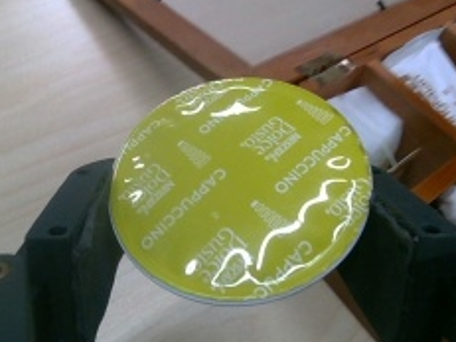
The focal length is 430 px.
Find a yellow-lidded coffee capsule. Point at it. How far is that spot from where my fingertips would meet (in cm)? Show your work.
Where the fingertips would meet: pixel (220, 192), depth ≈ 11.4 cm
Yellow-lidded coffee capsule: pixel (243, 182), depth ≈ 8.7 cm
Forward = object depth − fingertip depth = 8.7 − 11.4 = -2.7 cm
Right of the fingertips ≈ 0.3 cm
Down from the fingertips ≈ -0.4 cm
Total distance = √(forward² + right² + down²) = √((-2.7)² + 0.3² + (-0.4)²) = 2.7 cm
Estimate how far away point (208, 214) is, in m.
0.085
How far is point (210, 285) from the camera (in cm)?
7.8
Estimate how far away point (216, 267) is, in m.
0.079
